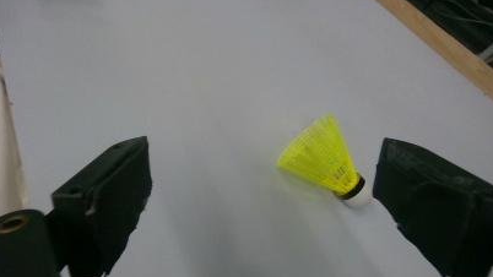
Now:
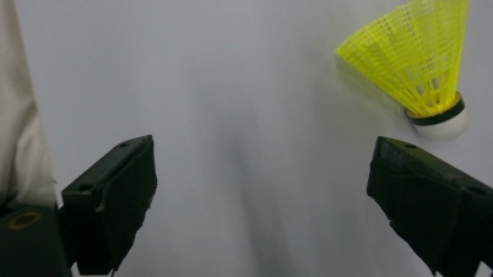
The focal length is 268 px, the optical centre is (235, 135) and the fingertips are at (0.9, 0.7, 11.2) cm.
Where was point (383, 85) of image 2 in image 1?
[313, 178]
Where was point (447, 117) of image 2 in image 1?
[358, 189]
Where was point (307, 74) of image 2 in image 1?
[262, 182]
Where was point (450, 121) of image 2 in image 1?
[362, 191]
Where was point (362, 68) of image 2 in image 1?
[296, 170]
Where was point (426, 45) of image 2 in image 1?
[326, 150]
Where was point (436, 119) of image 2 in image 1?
[353, 192]
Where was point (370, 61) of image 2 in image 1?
[300, 166]
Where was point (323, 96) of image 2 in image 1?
[276, 193]
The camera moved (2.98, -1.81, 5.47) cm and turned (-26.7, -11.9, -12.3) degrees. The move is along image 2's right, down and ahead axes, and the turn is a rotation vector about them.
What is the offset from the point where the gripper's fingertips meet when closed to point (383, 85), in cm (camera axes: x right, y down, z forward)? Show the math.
Same point in image 1: (313, 178)
Lens distortion: small, but there's too little parallax to triangulate reliably
Depth: about 16.0 cm
Right of the camera = (x - centre x) * depth / focal length = (383 - 235) * 16.0 / 268 = 8.8 cm
Down from the camera = (y - centre y) * depth / focal length = (85 - 135) * 16.0 / 268 = -3.0 cm
Offset = (right, down, depth) - fingertips = (8.8, -3.0, 16.0) - (0.9, 0.7, 11.2) = (7.9, -3.7, 4.8) cm
Between the fingers? no
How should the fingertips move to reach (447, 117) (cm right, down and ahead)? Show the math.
Same point in image 1: (358, 189)
Lens distortion: small, but there's too little parallax to triangulate reliably
Depth: about 14.8 cm
Right of the camera: about 11.9 cm
Down from the camera: about -1.0 cm
Offset = (right, down, depth) - fingertips = (11.9, -1.0, 14.8) - (0.9, 0.7, 11.2) = (11.0, -1.7, 3.6) cm
Between the fingers? no
